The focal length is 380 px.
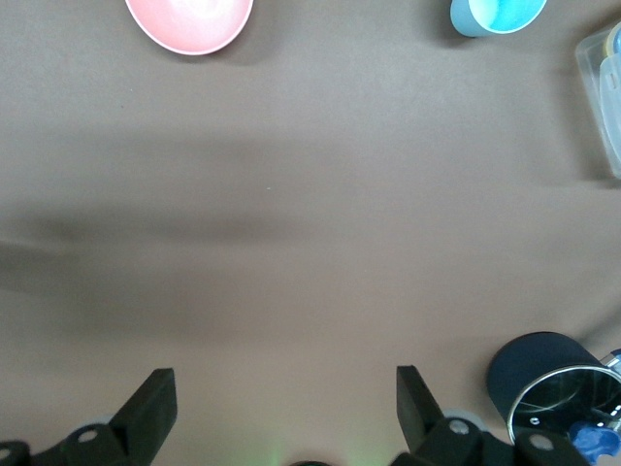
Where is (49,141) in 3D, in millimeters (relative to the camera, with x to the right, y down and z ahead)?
(-337, -120, 477)

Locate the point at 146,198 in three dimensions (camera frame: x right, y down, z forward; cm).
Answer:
(-22.3, -4.8, 50.1)

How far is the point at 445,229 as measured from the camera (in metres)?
0.51

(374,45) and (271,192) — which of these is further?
(271,192)

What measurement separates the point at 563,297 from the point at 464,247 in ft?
0.58

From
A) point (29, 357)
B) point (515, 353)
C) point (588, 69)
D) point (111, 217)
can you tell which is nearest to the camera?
point (588, 69)

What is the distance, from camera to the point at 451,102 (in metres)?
0.46

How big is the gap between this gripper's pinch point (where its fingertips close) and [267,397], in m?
0.50

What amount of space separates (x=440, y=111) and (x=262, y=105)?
0.22m

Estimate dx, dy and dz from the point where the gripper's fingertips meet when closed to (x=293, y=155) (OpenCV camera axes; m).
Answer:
(-0.014, -0.161, 0.318)

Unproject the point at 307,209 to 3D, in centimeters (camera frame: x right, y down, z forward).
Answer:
(-0.8, -3.4, 50.5)

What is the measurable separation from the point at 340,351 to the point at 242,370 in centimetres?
15.8

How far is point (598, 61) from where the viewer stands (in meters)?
0.41

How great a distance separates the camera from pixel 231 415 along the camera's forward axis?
2.042 feet

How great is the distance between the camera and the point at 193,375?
0.60 metres

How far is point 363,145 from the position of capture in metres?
0.48

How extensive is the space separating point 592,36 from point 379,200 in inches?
11.90

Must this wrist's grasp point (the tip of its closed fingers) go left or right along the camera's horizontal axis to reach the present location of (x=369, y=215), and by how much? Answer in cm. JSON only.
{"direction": "right", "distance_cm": 8.7}

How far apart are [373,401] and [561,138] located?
472mm

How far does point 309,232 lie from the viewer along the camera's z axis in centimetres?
51.6

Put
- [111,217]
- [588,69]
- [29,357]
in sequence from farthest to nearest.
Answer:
[29,357] → [111,217] → [588,69]

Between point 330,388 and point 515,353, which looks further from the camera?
point 330,388

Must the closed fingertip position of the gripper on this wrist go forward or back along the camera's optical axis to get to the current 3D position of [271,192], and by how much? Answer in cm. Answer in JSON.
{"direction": "forward", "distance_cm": 33.4}

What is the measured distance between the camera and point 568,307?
55.2 cm

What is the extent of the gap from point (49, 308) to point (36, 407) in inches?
7.81

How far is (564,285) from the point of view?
21.30 inches
